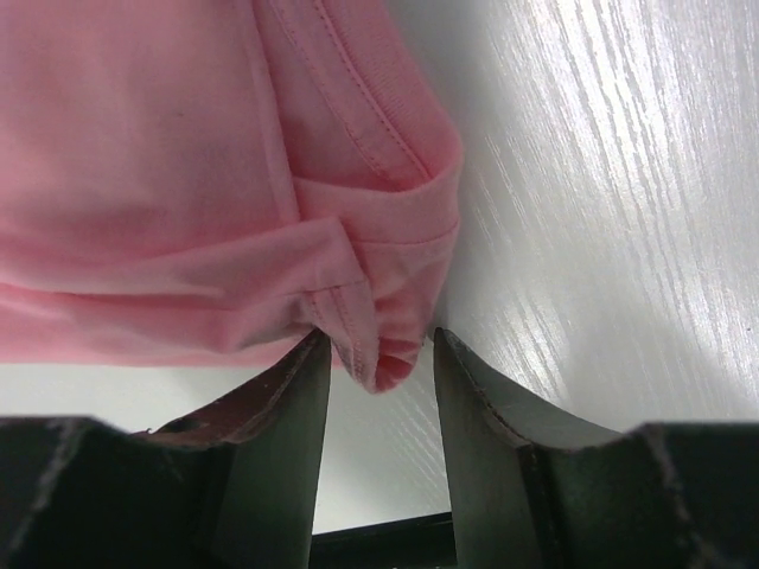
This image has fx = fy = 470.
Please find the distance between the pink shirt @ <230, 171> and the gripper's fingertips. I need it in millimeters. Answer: 68 millimeters.
